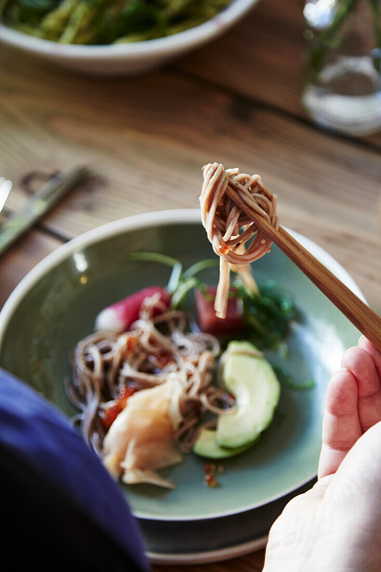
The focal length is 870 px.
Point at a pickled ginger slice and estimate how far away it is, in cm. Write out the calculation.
Position in the image: (143, 436)
Edge pixels: (127, 481), (170, 377)
Size in the image = sqrt((170 - 127)^2 + (481 - 377)^2) = 113 px
Physical size: about 6.6 cm
Distance from the camera = focal length * physical size / size in the image = 870 * 6.6 / 113 = 50.8 cm
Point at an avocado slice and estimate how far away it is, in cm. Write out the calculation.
Position in the image: (248, 396)
Edge pixels: (240, 446), (252, 345)
Size in the image = sqrt((252 - 240)^2 + (446 - 345)^2) = 102 px
Physical size: about 6.2 cm
Distance from the camera = focal length * physical size / size in the image = 870 * 6.2 / 102 = 52.9 cm
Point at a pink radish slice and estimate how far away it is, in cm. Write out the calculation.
Position in the image: (128, 310)
Edge pixels: (95, 328), (165, 289)
Size in the image = sqrt((165 - 95)^2 + (328 - 289)^2) = 80 px
Physical size: about 5.3 cm
Distance from the camera = focal length * physical size / size in the image = 870 * 5.3 / 80 = 57.6 cm
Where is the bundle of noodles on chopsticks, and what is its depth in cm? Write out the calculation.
Position in the image: (233, 222)
Edge pixels: (223, 317), (234, 169)
Size in the image = sqrt((234 - 223)^2 + (317 - 169)^2) = 148 px
Physical size: about 7.4 cm
Distance from the camera = focal length * physical size / size in the image = 870 * 7.4 / 148 = 43.5 cm
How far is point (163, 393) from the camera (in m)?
0.534
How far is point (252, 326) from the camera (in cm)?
56.8
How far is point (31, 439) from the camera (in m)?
0.339
